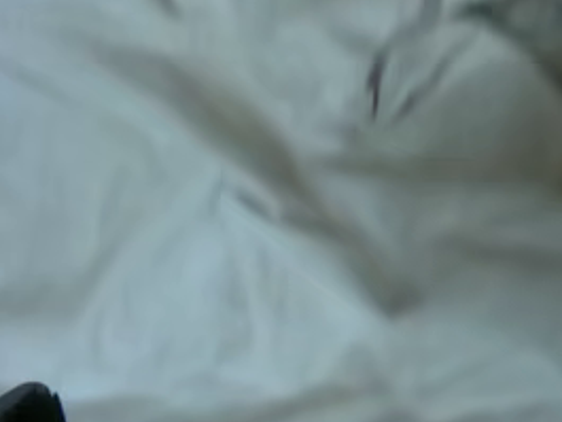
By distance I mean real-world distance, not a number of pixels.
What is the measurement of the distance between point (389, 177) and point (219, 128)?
0.082m

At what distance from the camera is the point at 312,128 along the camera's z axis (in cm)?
30.0

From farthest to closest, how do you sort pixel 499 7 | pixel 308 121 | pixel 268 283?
pixel 268 283
pixel 308 121
pixel 499 7

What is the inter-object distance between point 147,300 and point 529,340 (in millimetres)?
183

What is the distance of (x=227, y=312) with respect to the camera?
0.335 meters

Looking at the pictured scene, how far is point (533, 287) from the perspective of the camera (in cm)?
27.8

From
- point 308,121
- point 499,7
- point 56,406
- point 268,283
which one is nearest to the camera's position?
point 56,406

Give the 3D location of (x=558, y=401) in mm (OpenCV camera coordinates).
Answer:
(118, 81, 286)

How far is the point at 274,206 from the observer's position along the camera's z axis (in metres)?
0.316

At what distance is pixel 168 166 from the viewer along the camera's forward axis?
1.092 ft

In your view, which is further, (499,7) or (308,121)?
(308,121)

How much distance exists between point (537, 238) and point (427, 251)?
4.6cm

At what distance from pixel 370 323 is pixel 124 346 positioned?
129 mm

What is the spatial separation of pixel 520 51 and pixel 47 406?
22.2 cm

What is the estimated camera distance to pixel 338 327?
313mm

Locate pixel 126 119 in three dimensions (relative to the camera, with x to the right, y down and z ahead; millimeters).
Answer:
(-73, -44, 336)

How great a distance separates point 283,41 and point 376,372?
15.4cm

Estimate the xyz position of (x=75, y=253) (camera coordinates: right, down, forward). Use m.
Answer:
(-0.104, 0.021, 0.367)

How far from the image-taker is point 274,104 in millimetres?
304

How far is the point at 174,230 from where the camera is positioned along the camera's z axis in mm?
340

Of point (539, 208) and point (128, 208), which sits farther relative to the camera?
point (128, 208)

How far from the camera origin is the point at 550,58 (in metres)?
0.255
